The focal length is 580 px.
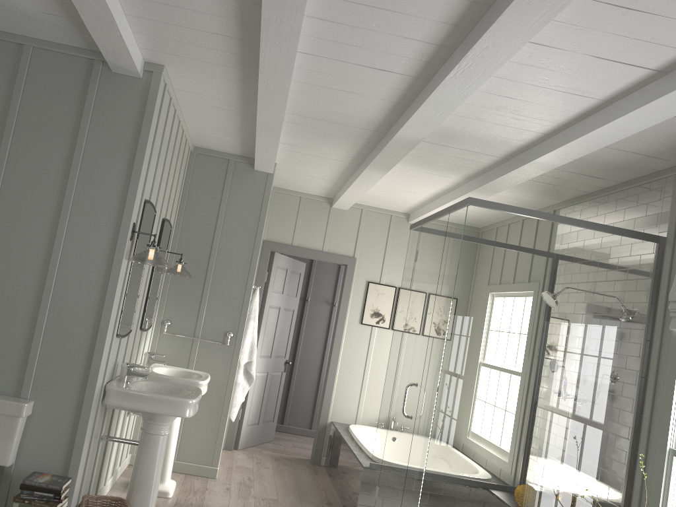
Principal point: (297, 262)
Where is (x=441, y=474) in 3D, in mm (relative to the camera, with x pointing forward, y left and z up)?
(3279, -813, -1190)

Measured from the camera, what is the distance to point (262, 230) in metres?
5.15

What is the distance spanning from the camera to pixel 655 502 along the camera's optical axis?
10.2 ft

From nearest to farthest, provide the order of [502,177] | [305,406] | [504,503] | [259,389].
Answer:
[504,503] → [502,177] → [259,389] → [305,406]

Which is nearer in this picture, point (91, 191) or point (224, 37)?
point (224, 37)

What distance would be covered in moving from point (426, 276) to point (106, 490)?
106 inches

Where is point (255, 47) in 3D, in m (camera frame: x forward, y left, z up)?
(2.92, 0.21, 1.08)

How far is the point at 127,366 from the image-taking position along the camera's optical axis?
144 inches

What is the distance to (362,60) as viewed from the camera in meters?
2.84

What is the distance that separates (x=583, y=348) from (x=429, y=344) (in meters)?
0.87

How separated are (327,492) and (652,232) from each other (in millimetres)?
3333

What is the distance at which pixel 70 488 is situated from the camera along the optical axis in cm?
318

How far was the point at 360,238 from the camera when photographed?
6255mm

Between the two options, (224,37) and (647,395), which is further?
(647,395)

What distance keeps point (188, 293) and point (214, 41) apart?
102 inches

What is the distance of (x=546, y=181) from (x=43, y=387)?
3.61 m

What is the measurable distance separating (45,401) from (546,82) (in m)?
3.05

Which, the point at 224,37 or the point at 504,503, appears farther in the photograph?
the point at 504,503

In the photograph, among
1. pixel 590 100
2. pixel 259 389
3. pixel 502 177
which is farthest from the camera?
pixel 259 389

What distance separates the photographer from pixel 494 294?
3.37m

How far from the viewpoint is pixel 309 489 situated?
5165 mm

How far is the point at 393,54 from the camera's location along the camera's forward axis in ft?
8.92

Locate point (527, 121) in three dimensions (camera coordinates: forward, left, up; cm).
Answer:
(321, -127, 78)
